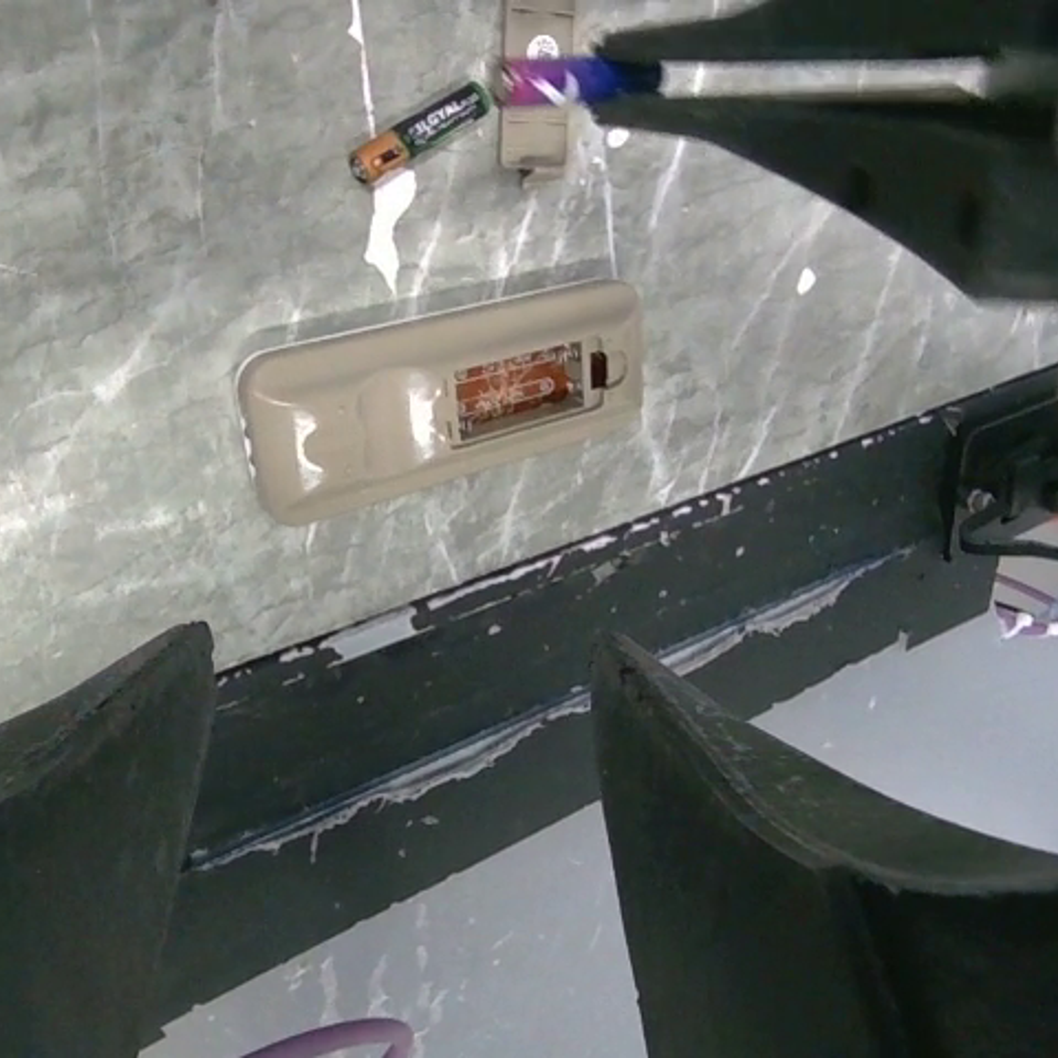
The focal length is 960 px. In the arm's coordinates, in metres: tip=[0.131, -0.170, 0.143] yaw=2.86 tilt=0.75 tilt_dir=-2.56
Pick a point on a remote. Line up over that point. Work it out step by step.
Remote: pixel (444, 397)
Where the gripper would land: (162, 451)
Error right in the picture: about 0.076 m
Error up in the picture: about 0.012 m
Picture right, in the arm's axes = (cos(yaw), sin(yaw)) = (cos(2.86), sin(2.86)) = (-0.961, 0.278)
Picture up, in the arm's axes = (-sin(yaw), cos(yaw)) = (-0.278, -0.961)
Move = error right * picture right + error up * picture up = 0.076 * (-0.961, 0.278) + 0.012 * (-0.278, -0.961) = (-0.076, 0.010) m
Goal = tip + move = (0.131, -0.170) + (-0.076, 0.010) = (0.055, -0.160) m
Length of the move = sqrt((-0.076)^2 + 0.010^2) = 0.077 m
Lined up already (within 0.02 m)? 0.077 >= 0.02, so no
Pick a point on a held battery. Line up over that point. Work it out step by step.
Held battery: pixel (543, 82)
Where the gripper would land: (162, 451)
Error right in the picture: about 0.069 m
Error up in the picture: about 0.090 m
Picture right, in the arm's axes = (cos(yaw), sin(yaw)) = (cos(2.86), sin(2.86)) = (-0.961, 0.278)
Picture up, in the arm's axes = (-sin(yaw), cos(yaw)) = (-0.278, -0.961)
Move = error right * picture right + error up * picture up = 0.069 * (-0.961, 0.278) + 0.090 * (-0.278, -0.961) = (-0.091, -0.067) m
Goal = tip + move = (0.131, -0.170) + (-0.091, -0.067) = (0.040, -0.237) m
Length of the move = sqrt((-0.091)^2 + (-0.067)^2) = 0.113 m
Lined up already (within 0.02 m)? 0.113 >= 0.02, so no
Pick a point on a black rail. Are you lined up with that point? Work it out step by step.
Black rail: pixel (543, 640)
Where the gripper would land: (162, 451)
Error right in the picture: about 0.133 m
Error up in the picture: about -0.089 m
Picture right, in the arm's axes = (cos(yaw), sin(yaw)) = (cos(2.86), sin(2.86)) = (-0.961, 0.278)
Picture up, in the arm's axes = (-sin(yaw), cos(yaw)) = (-0.278, -0.961)
Move = error right * picture right + error up * picture up = 0.133 * (-0.961, 0.278) + (-0.089) * (-0.278, -0.961) = (-0.103, 0.123) m
Goal = tip + move = (0.131, -0.170) + (-0.103, 0.123) = (0.028, -0.047) m
Length of the move = sqrt((-0.103)^2 + 0.123^2) = 0.160 m
Lined up (within 0.02 m)? 0.160 >= 0.02, so no
